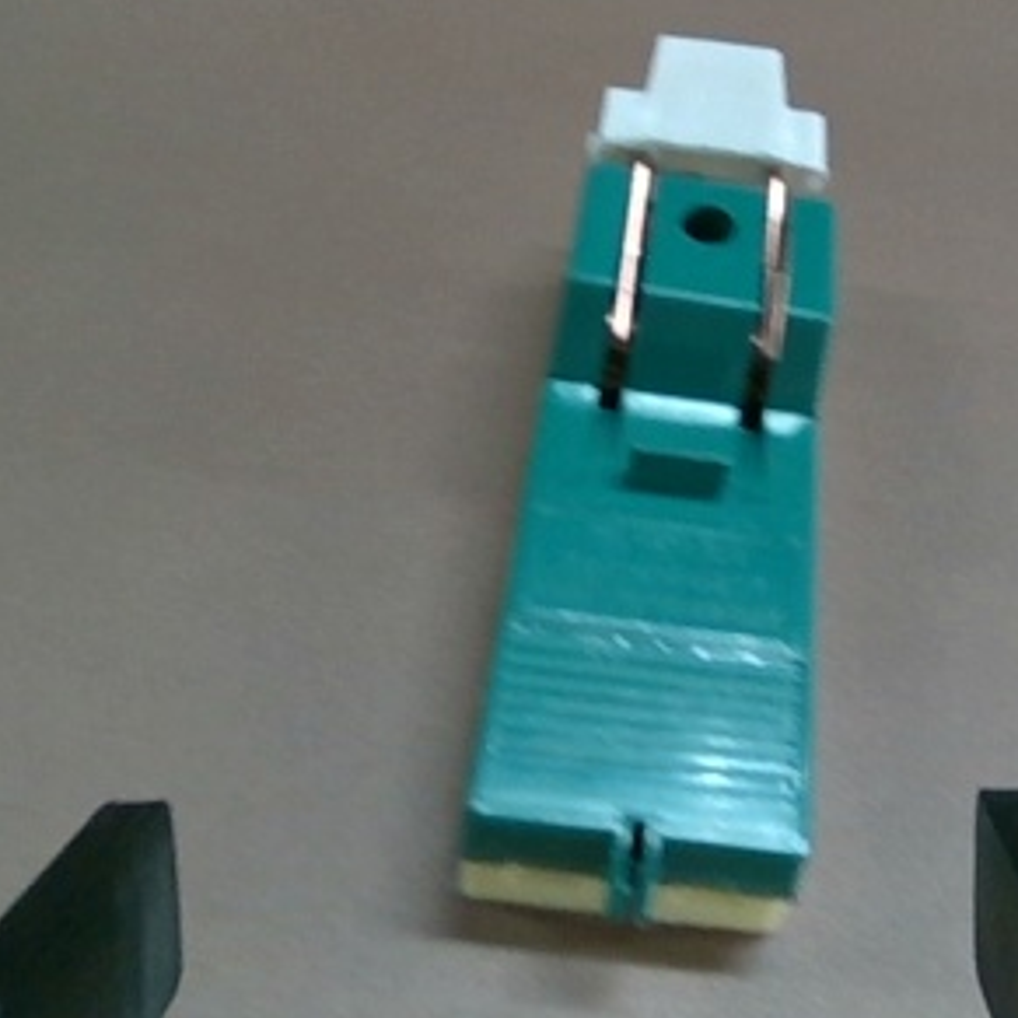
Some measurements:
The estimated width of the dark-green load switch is 4.1 centimeters.
